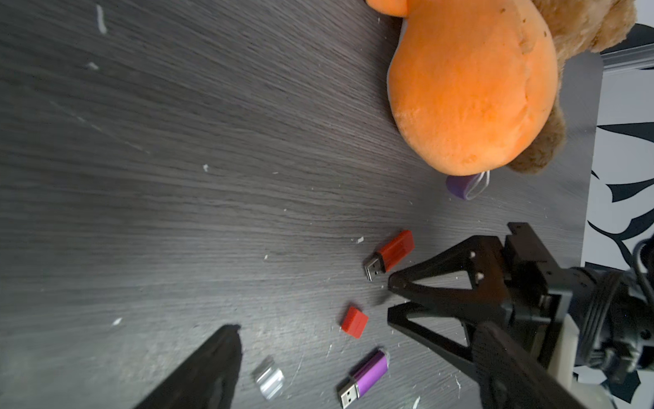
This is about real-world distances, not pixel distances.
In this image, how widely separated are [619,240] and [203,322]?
886mm

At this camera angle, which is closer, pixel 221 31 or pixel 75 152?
pixel 75 152

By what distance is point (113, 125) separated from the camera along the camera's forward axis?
123mm

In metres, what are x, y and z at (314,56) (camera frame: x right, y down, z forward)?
(-0.007, -0.087, 0.169)

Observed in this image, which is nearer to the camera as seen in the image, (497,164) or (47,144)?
(47,144)

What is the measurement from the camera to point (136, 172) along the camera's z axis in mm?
129

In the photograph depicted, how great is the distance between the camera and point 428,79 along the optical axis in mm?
156

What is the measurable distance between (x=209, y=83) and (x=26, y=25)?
6.0cm

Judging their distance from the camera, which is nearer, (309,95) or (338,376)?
(309,95)

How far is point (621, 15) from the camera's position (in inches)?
10.69

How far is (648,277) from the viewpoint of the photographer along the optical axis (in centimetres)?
15.4

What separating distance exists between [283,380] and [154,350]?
3.01 inches

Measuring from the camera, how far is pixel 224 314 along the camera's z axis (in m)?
0.158

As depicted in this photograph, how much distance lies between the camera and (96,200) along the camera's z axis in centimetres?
12.3

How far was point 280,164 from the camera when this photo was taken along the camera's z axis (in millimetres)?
165

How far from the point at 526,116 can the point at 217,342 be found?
18.4 centimetres

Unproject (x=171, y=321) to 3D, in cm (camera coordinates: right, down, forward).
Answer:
(-7.3, 5.1, 14.4)

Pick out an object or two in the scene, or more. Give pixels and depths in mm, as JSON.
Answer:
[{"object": "red plastic USB drive", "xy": [389, 254], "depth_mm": 216}]
